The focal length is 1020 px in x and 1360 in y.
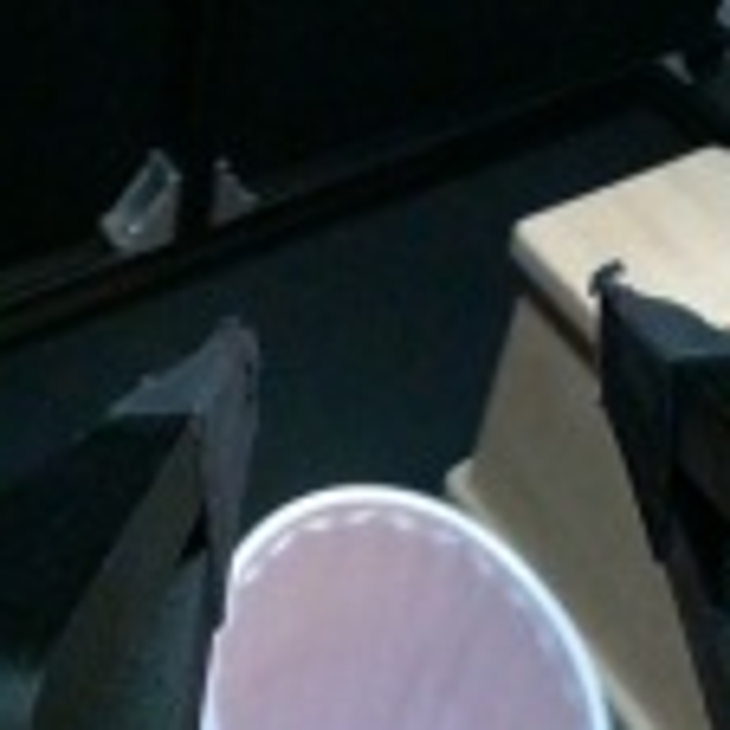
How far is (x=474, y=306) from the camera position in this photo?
1.752ft

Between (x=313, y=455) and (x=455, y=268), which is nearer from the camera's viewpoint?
(x=313, y=455)

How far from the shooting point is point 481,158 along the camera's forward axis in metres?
0.623

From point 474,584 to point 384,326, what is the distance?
239 millimetres

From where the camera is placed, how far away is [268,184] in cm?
51.9

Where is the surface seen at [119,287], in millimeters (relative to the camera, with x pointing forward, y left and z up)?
(469, 112, 27)

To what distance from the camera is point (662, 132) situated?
72.1 cm

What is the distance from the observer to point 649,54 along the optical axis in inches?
29.79

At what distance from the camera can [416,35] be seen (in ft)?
1.825

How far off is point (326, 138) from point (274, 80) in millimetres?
55

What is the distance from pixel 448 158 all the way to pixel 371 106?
0.222 feet

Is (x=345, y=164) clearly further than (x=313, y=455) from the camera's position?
Yes

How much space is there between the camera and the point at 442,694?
29.0cm

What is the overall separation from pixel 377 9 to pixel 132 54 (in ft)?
0.480

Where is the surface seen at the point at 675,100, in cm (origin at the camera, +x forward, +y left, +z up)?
(74.6, -23.5, 15.0)

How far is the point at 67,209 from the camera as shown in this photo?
44.8 centimetres

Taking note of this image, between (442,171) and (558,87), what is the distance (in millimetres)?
130

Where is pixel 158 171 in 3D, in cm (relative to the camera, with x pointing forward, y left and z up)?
(46.8, 9.5, 6.8)

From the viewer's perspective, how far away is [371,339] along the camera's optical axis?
1.636 feet

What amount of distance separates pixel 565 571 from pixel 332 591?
15.3cm
